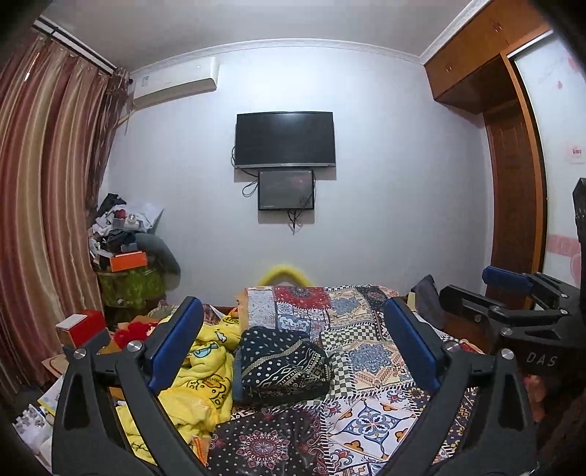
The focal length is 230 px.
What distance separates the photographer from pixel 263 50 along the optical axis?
1463 millimetres

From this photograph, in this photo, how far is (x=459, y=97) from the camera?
1327mm

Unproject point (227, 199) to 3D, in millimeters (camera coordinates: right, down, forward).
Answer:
(-492, -275, 1611)

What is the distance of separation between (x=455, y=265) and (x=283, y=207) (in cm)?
167.4

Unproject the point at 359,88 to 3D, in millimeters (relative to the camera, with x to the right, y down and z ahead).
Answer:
(559, -1239, 1527)

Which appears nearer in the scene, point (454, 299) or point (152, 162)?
point (454, 299)

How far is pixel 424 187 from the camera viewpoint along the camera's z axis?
1624 millimetres

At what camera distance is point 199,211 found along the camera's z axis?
1.614m

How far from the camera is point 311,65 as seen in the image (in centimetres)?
149.5

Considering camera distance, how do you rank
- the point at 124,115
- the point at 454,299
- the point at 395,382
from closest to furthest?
1. the point at 454,299
2. the point at 395,382
3. the point at 124,115

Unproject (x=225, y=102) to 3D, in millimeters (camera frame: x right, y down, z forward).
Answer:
(-551, -1081, 1523)

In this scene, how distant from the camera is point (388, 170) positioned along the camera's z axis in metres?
1.606

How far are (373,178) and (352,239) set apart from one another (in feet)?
1.657

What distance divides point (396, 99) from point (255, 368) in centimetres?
210.4

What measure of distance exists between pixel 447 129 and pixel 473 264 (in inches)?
53.45

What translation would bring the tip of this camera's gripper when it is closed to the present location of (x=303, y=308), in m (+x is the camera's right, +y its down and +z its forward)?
(0.042, 0.257, 0.735)

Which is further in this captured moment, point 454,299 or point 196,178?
point 196,178

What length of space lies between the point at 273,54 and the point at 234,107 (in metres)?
0.634

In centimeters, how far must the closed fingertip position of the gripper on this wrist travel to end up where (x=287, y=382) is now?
38.2

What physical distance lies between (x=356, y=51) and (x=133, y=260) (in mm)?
2483

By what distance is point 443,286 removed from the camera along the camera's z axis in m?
1.724

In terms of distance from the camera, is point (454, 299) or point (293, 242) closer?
point (454, 299)

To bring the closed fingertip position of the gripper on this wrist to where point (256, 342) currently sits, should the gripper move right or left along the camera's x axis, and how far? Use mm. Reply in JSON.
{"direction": "left", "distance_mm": 94}

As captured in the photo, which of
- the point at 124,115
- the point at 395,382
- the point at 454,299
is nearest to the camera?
the point at 454,299

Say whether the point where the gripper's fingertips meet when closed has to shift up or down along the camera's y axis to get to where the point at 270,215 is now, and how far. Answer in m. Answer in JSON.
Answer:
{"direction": "up", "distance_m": 0.186}

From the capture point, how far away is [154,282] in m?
1.437

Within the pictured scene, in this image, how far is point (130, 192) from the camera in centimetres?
157.9
